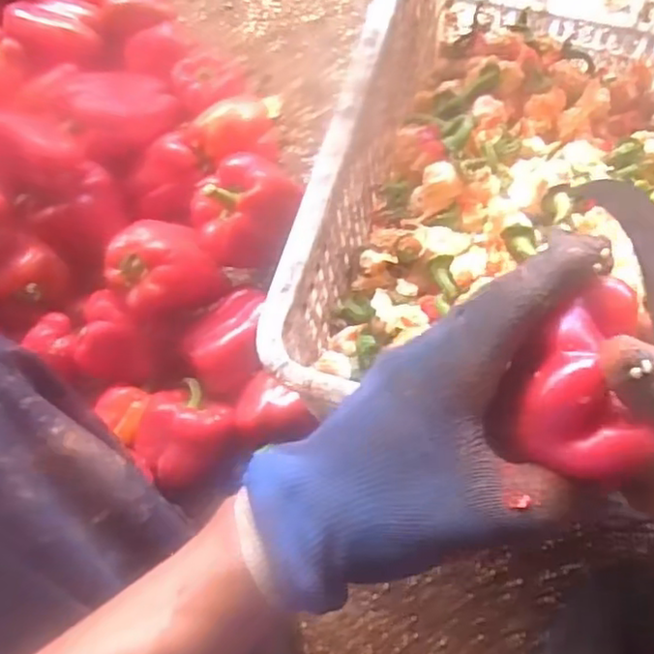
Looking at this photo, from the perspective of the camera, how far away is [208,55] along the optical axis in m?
0.822

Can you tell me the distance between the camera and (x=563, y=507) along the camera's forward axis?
25.6 centimetres

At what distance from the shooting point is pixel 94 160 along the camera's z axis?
0.720 meters

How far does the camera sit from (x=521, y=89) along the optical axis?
2.196ft

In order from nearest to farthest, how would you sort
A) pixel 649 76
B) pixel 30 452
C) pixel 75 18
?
pixel 30 452
pixel 649 76
pixel 75 18

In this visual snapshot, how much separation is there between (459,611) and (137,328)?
410mm

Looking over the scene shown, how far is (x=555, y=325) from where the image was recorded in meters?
0.264

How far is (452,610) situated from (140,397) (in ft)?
1.199

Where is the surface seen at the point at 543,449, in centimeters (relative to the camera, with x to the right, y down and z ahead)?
(8.7, 4.9, 26.3)

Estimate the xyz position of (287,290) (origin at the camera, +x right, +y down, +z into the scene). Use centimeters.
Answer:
(-2.4, -2.4, 43.2)

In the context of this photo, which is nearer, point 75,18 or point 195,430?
point 195,430

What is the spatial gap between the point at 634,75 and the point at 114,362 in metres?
0.639

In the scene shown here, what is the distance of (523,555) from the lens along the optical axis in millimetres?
647

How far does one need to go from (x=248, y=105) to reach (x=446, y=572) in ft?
1.765

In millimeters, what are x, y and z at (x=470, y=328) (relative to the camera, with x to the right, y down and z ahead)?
(58, 0, 263)

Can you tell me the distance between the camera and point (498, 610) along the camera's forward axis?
63.4cm

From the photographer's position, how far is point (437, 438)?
25.3 centimetres

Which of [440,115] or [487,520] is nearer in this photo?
[487,520]

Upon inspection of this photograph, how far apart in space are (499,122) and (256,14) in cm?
40.8

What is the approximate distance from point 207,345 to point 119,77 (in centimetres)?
34.4

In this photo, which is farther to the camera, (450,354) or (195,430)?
(195,430)

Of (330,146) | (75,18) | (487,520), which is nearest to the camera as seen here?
(487,520)

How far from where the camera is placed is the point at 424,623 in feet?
2.093
